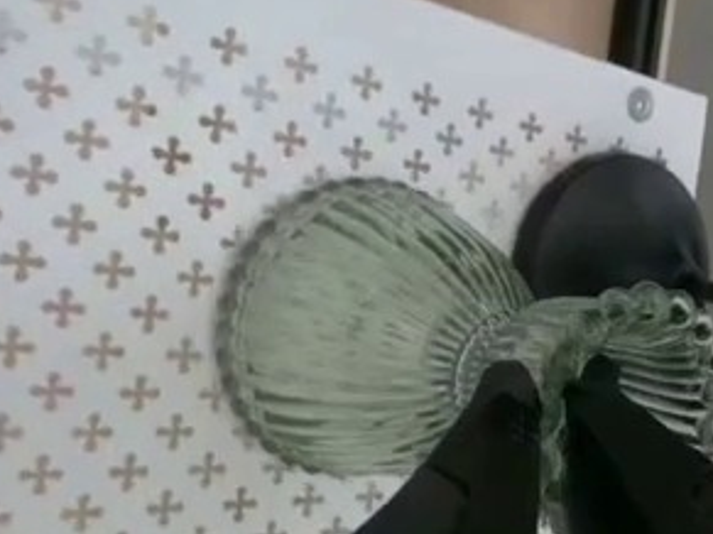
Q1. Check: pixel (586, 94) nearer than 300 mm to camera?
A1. yes

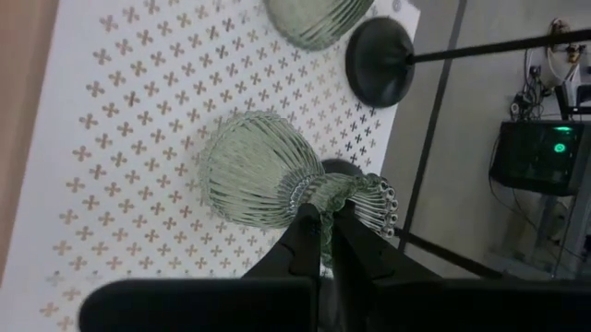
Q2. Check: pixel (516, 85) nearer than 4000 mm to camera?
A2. yes

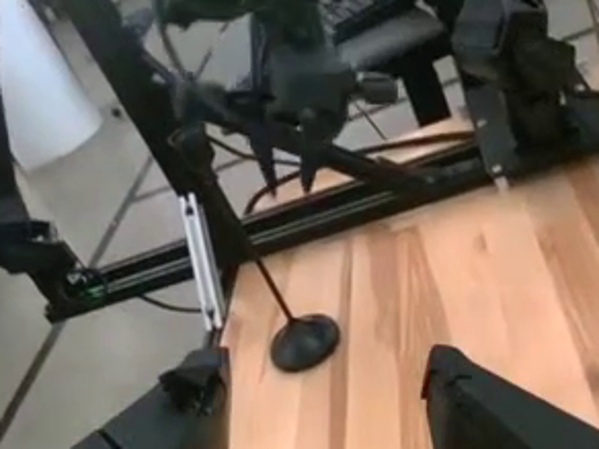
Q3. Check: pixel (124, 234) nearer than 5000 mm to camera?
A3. yes

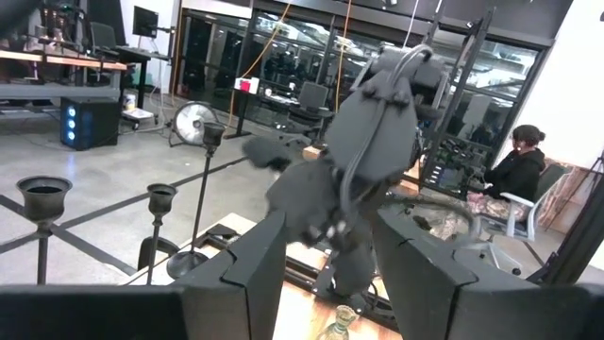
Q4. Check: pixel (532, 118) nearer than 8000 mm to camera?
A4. yes

